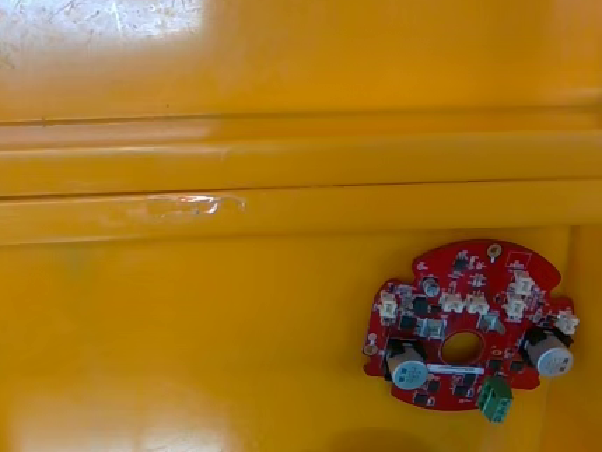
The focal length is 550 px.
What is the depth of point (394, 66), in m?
0.222
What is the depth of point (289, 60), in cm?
22.1
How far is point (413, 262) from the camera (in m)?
0.238
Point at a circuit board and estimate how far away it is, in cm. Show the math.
Location: (503, 297)
Endpoints: (369, 356), (550, 297)
Size in the image = √((550 − 369)² + (356 − 297)²) = 190 px
Actual size ≈ 8.3 cm
Distance = focal length × actual size ÷ size in the image = 550 × 8.3 ÷ 190 = 24.0 cm
